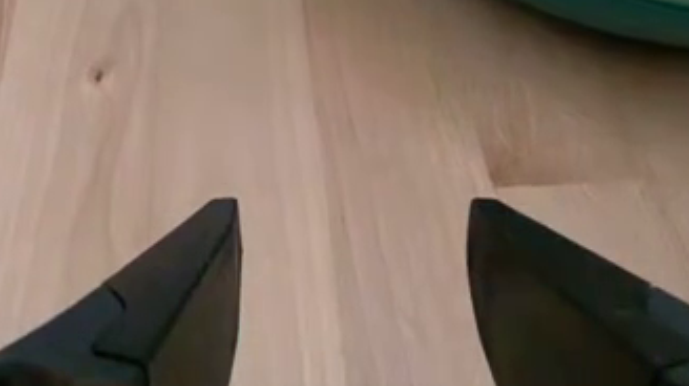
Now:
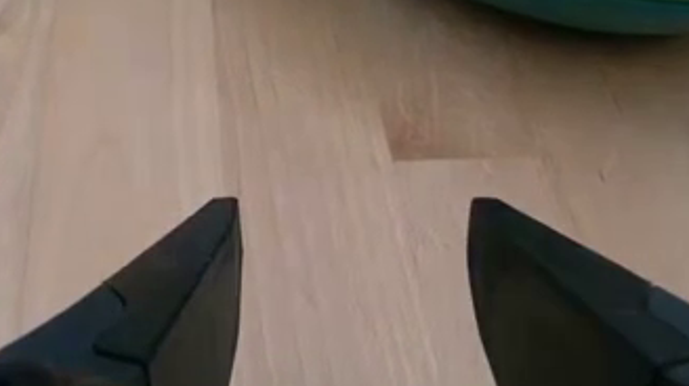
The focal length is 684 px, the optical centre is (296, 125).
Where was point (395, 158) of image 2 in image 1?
[495, 183]
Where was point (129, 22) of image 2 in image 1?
[228, 55]
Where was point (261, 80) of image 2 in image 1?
[359, 109]
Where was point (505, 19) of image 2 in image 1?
[598, 39]
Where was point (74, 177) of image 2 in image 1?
[187, 209]
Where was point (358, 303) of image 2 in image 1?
[467, 330]
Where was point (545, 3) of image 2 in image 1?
[644, 25]
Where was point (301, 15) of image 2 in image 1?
[393, 42]
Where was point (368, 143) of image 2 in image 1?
[468, 170]
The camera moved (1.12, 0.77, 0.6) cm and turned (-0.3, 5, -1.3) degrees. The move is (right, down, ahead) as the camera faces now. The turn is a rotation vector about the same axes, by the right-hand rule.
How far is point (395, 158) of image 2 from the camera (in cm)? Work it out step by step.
Same point in image 1: (495, 183)
Lens distortion: small
Without the rotation = (495, 183) rotated by (0.3, -5, 1.3) degrees = (430, 182)
Disparity in x = 430 − 395 = 35 px
Pixels from centre = 430 − 296 = 134 px
Depth = (focal length × move right − pixels from centre × move ahead) / disparity = (684 × 1.12 − 134 × 0.6) / 35 = (766.08 − 80.4) / 35 = 685.68 / 35 = 19.6 cm
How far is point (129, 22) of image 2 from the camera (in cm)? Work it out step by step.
Same point in image 1: (228, 55)
Lens distortion: small
Without the rotation = (228, 55) rotated by (0.3, -5, 1.3) degrees = (169, 48)
Disparity in x = 169 − 129 = 40 px
Pixels from centre = 169 − 296 = -127 px
Depth = (focal length × move right − pixels from centre × move ahead) / disparity = (684 × 1.12 − (-127) × 0.6) / 40 = (766.08 − (-76.2)) / 40 = 842.28 / 40 = 21.1 cm
